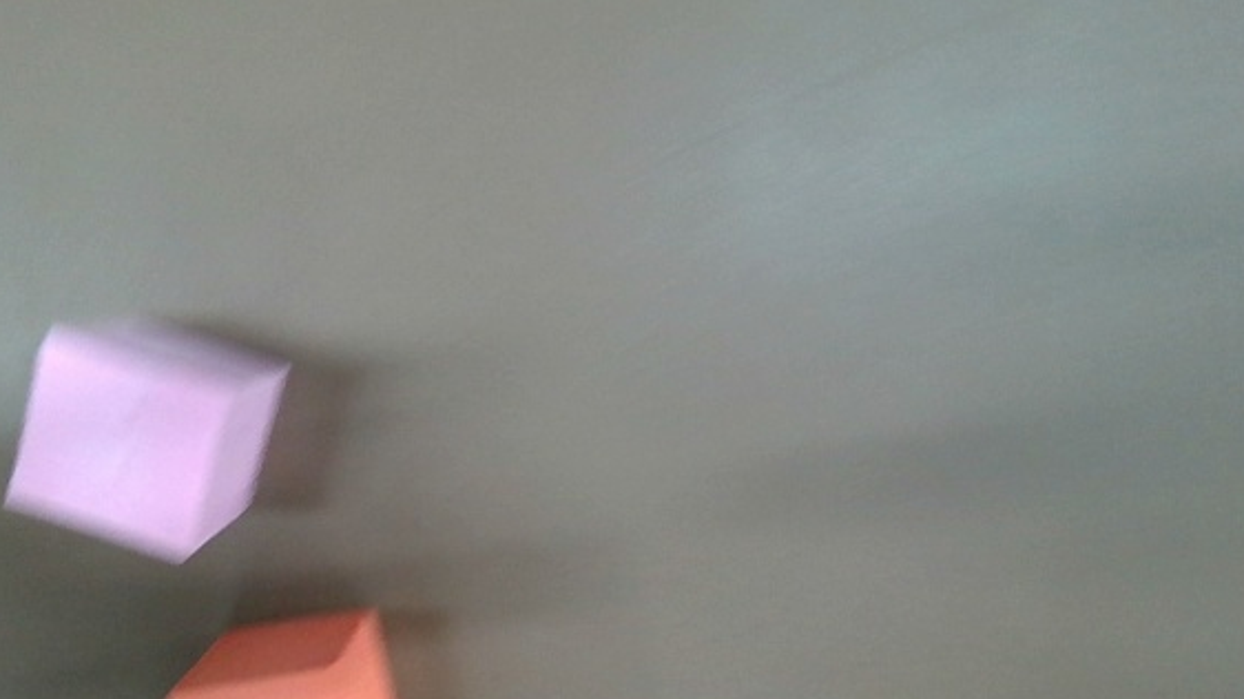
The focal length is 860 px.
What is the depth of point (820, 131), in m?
0.323
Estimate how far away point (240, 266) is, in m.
0.328
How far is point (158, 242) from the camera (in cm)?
32.6
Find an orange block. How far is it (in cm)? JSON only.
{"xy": [306, 682], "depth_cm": 29.6}
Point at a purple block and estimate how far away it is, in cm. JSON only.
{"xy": [149, 416], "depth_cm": 27.5}
